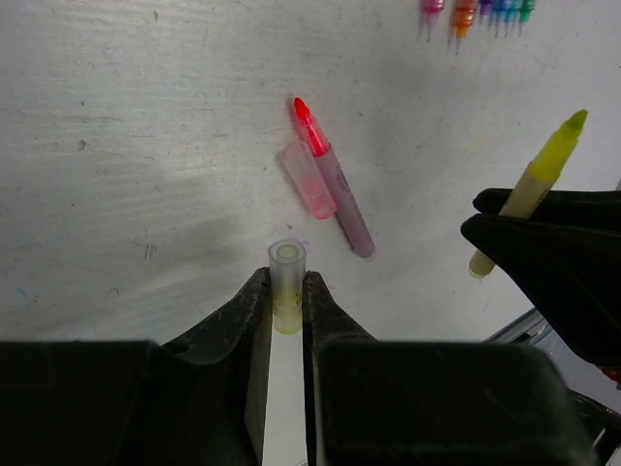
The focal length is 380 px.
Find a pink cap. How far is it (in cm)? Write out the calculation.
Location: (296, 157)
Edge pixels: (297, 187), (321, 174)
Apparent span = √((321 - 297)² + (187 - 174)²) = 27 px
True span ≈ 1.2 cm
Distance from the camera = focal length · true span / apparent span = 380 · 1.2 / 27 = 16.9 cm
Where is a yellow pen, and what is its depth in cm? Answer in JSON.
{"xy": [541, 172], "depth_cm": 13.5}
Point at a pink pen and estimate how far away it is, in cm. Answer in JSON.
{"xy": [347, 213], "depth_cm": 19.2}
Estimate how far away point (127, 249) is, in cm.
13.9
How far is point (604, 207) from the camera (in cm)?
14.4
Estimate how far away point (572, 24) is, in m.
0.280
